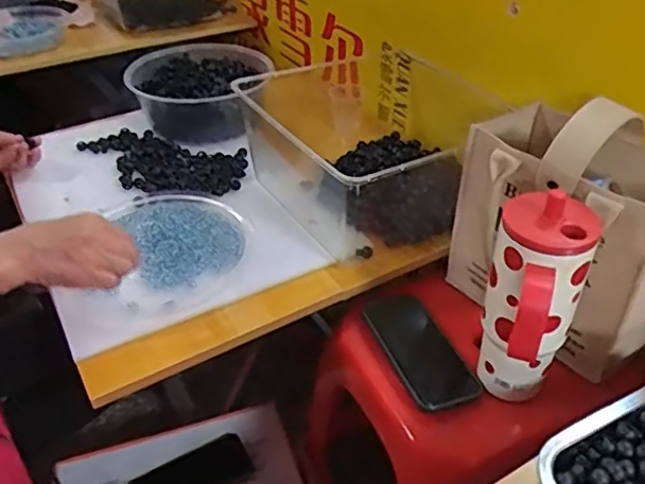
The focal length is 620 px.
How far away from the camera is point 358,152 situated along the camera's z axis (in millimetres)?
935

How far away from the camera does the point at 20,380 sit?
753mm

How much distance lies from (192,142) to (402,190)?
346 mm

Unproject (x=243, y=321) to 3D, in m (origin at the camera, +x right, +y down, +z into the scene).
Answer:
(-0.089, 0.090, 0.699)

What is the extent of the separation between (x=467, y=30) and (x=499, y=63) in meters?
0.092

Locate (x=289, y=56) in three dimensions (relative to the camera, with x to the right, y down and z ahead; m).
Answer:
(-0.073, -0.403, 1.342)

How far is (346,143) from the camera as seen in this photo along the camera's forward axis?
1.066m

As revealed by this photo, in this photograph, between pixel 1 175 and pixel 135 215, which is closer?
pixel 135 215

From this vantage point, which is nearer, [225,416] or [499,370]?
[499,370]

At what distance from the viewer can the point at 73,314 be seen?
2.163 ft

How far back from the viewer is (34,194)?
95.4cm

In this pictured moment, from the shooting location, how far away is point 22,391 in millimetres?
779

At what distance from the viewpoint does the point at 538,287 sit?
516mm

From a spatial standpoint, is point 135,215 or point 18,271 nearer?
point 18,271

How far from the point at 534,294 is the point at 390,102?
23.19 inches

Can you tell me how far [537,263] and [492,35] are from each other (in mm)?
808

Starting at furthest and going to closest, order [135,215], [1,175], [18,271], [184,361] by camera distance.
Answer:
[1,175] → [135,215] → [184,361] → [18,271]

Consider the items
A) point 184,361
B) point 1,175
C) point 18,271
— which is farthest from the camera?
point 1,175

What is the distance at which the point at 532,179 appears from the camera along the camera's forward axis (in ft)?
2.060

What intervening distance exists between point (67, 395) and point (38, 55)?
2.097 feet

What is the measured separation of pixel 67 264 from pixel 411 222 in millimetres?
416

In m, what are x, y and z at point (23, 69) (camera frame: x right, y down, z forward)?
(-0.542, -0.313, 1.129)

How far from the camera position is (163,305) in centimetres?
69.0
